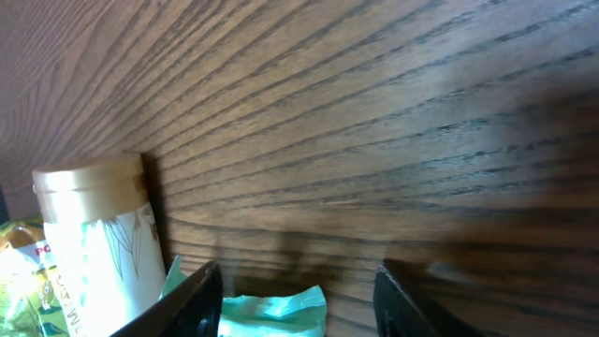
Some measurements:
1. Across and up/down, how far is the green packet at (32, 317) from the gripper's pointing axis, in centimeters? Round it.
Left by 17 cm; down by 10 cm
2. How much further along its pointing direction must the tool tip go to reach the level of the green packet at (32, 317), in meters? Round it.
0.06 m
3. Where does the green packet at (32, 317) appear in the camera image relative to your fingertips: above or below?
Below
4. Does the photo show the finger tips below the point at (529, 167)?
Yes
